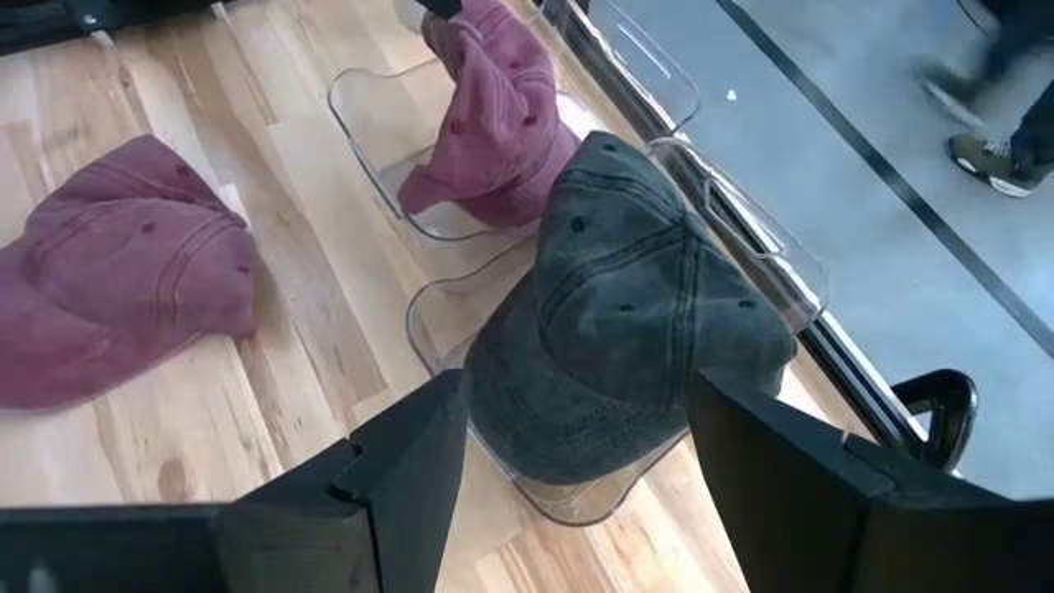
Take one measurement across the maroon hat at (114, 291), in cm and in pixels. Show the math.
Actual span ≈ 14.7 cm
Endpoints: (71, 180), (144, 369)
Span in pixels = √((144 − 71)² + (369 − 180)²) = 203 px
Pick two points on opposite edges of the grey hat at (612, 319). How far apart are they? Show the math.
Actual span ≈ 18.9 cm
Endpoints: (476, 428), (712, 241)
Span in pixels = √((712 − 476)² + (428 − 241)²) = 301 px
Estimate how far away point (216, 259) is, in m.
0.364
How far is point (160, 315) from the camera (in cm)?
36.3
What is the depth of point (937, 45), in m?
2.007
